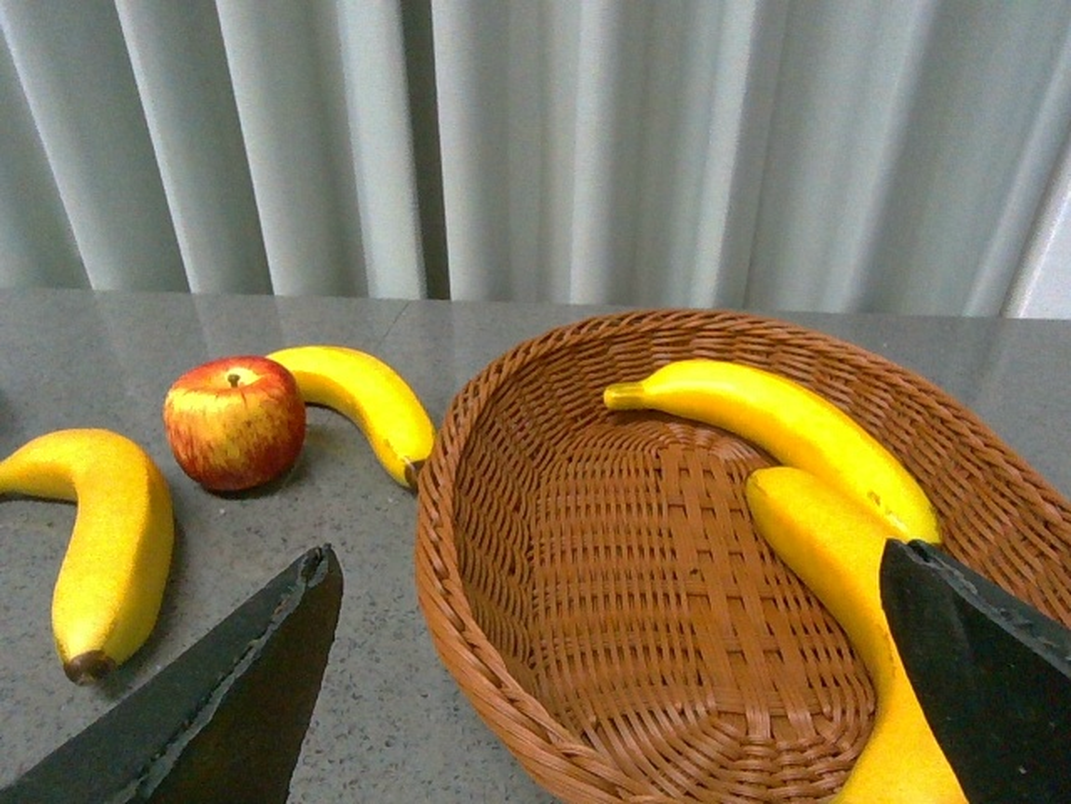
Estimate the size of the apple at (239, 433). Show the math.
Physical span ≈ 7.2 cm
Edges: (215, 361), (257, 485)
Apparent span = √((257 − 215)² + (485 − 361)²) = 131 px
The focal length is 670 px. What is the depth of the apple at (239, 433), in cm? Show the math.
Depth = focal length × physical span / apparent span = 670 × 7.2 / 131 = 36.8 cm
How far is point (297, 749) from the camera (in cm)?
8.7
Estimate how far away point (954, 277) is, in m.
0.620
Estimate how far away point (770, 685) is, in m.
0.255
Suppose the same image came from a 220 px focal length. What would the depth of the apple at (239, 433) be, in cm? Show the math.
Depth = focal length × physical span / apparent span = 220 × 7.2 / 131 = 12.1 cm
